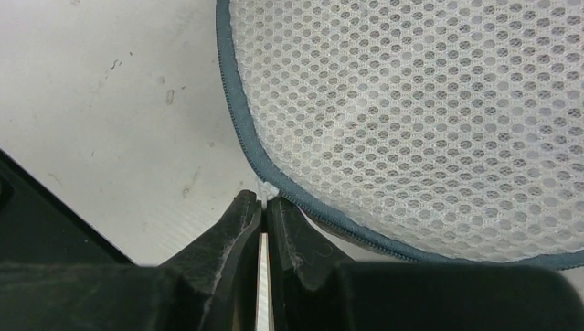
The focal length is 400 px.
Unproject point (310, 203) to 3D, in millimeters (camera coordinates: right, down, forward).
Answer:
(6, 12, 128)

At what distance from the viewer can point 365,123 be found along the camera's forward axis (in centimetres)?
13.6

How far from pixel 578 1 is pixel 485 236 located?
0.283 feet

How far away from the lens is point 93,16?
32.1 cm

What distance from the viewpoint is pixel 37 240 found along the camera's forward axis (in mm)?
285

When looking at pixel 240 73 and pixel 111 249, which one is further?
pixel 111 249

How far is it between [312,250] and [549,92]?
105 mm

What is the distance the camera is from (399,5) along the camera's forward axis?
0.14m

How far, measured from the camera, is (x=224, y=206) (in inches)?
10.09

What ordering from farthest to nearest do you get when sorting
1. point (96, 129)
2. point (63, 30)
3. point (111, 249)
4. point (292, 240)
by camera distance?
point (63, 30)
point (96, 129)
point (111, 249)
point (292, 240)

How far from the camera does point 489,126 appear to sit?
0.449ft

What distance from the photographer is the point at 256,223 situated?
11.0 cm

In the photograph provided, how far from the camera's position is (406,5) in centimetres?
14.1

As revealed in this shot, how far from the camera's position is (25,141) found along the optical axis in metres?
0.31

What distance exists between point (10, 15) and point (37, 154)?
15.1 cm

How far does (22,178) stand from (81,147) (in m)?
0.06

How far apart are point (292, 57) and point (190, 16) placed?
187mm

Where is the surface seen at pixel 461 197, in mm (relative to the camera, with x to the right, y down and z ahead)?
(56, 10, 135)

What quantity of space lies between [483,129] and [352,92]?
0.150 feet

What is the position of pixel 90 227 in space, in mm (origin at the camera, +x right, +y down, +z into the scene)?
(-145, 44, 279)

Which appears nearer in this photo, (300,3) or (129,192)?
(300,3)

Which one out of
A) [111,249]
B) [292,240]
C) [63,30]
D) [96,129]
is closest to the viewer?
[292,240]

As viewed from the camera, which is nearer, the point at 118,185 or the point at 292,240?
the point at 292,240
